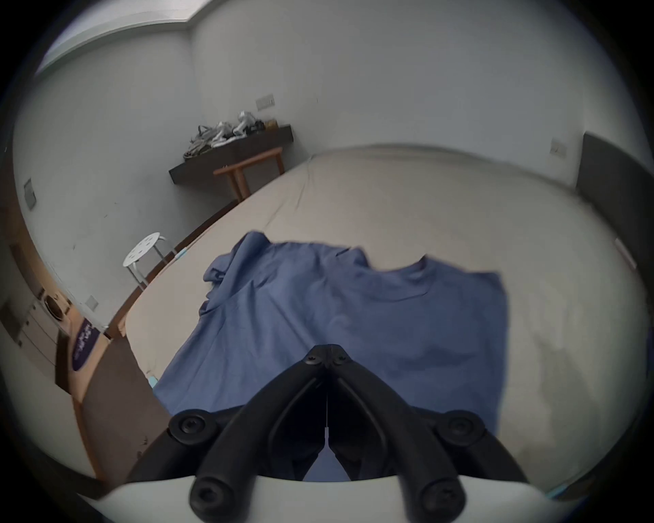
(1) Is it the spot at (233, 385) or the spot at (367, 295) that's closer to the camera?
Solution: the spot at (233, 385)
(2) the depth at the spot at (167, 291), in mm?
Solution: 361 millimeters
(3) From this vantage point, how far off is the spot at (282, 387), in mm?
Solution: 66 millimeters
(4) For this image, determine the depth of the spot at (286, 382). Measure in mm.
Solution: 70 millimeters
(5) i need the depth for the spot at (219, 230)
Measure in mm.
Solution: 542 millimeters
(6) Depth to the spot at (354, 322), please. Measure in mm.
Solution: 249 millimeters
